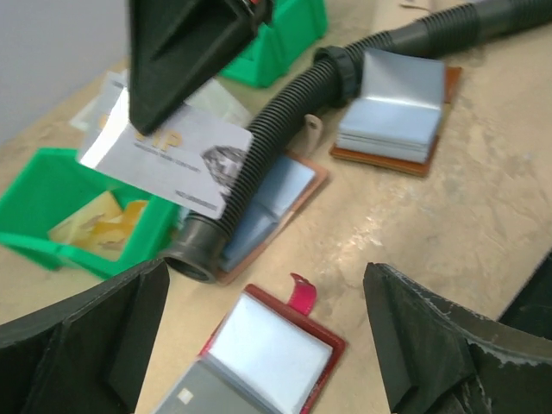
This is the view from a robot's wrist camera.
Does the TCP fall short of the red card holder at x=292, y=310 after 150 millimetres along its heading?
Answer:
nope
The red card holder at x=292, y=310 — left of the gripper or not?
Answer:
nope
